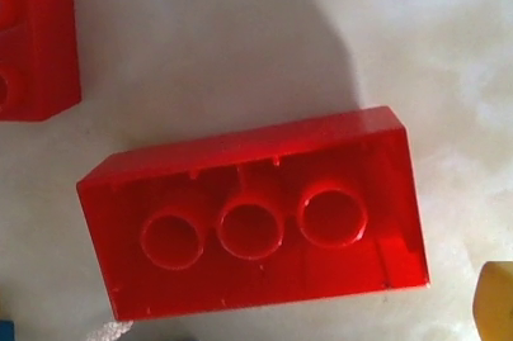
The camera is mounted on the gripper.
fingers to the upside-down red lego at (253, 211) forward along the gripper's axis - 1.1 centimetres
